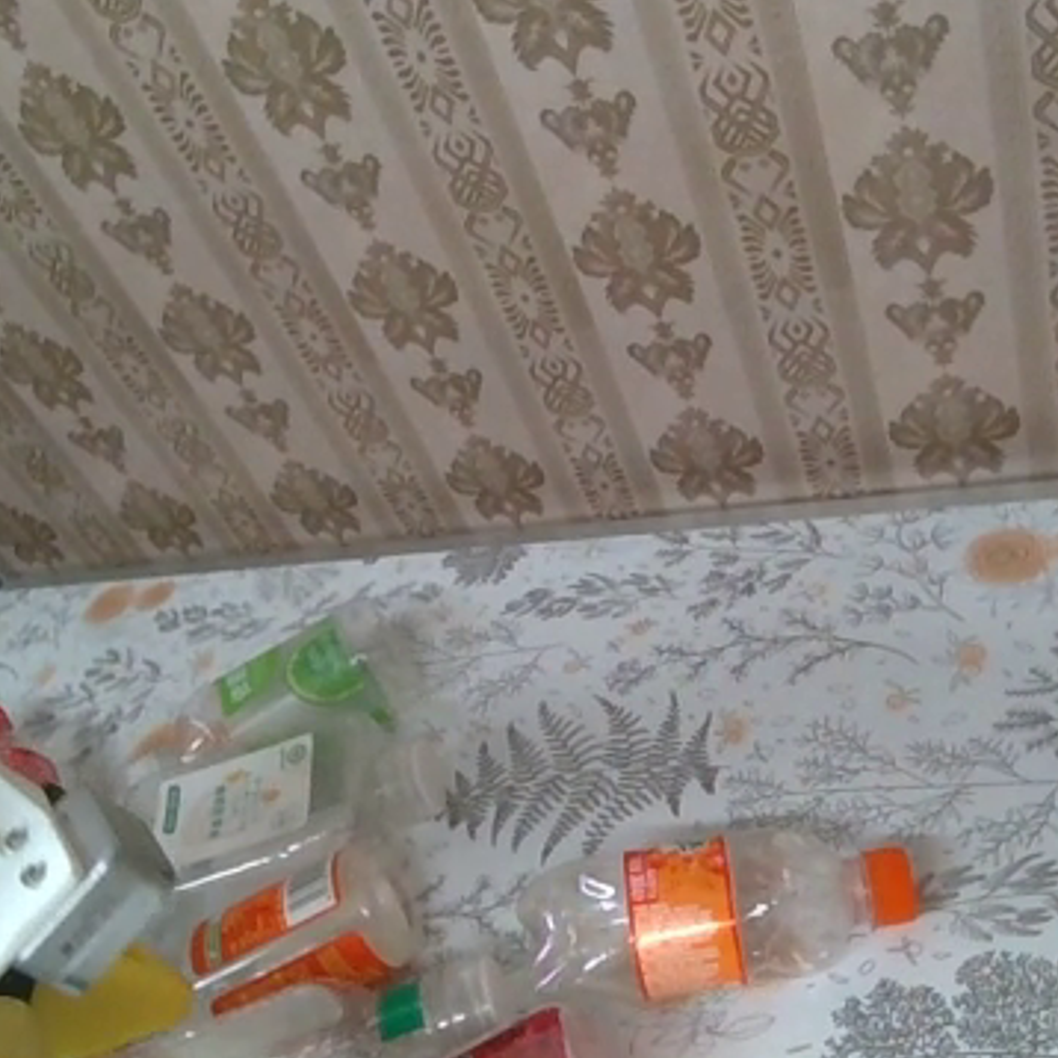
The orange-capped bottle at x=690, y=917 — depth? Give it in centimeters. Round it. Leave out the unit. 44
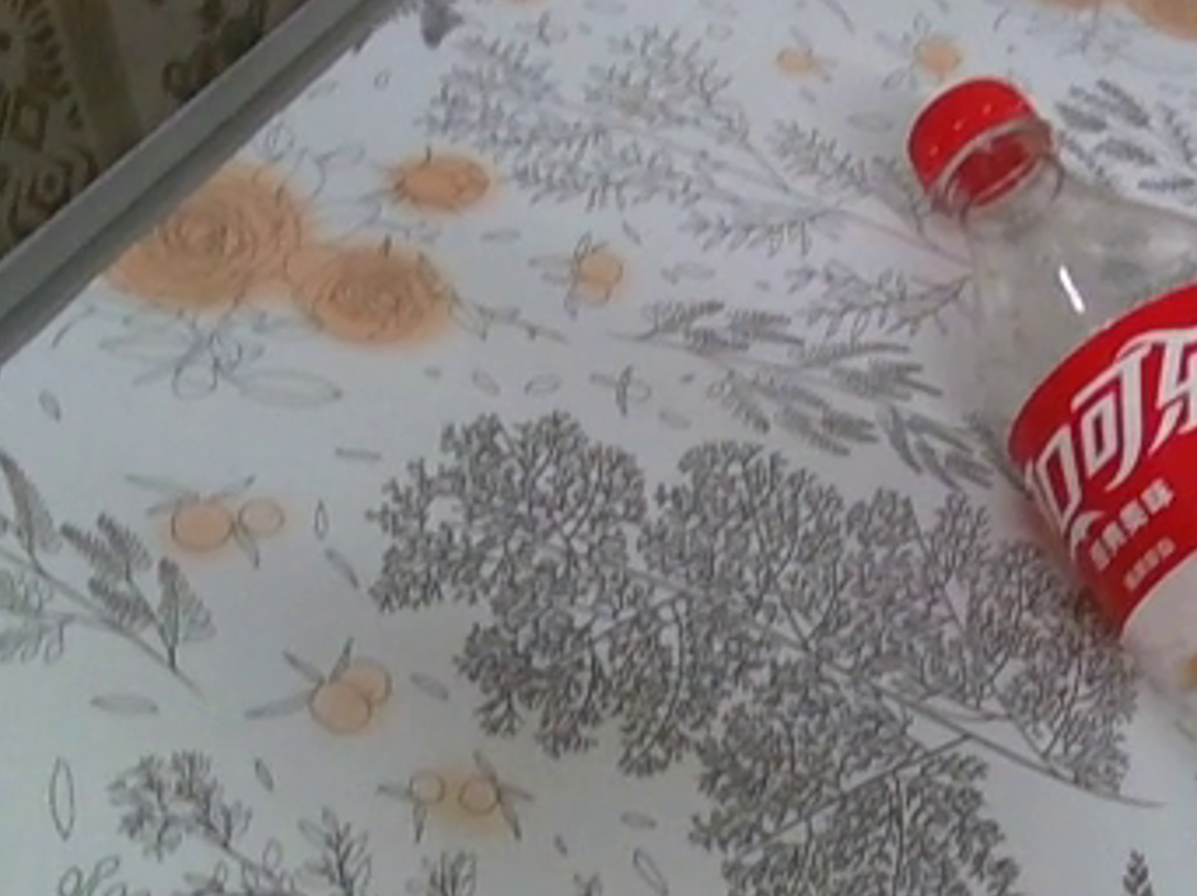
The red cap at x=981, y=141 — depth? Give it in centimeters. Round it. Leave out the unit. 30
